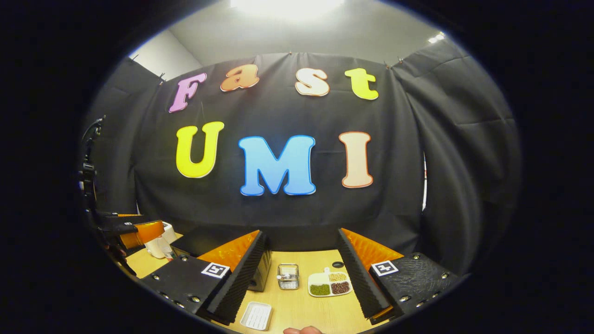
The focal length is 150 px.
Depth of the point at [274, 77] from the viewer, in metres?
Approximately 0.632 m.

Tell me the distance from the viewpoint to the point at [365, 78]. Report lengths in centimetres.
64.2 cm from the camera.

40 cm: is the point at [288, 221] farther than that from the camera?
yes

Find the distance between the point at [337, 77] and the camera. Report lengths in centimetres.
64.3 cm from the camera.

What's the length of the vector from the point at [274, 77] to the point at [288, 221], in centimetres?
I get 82.4 cm.

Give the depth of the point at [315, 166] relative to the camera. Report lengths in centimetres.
Depth: 62.6 cm.

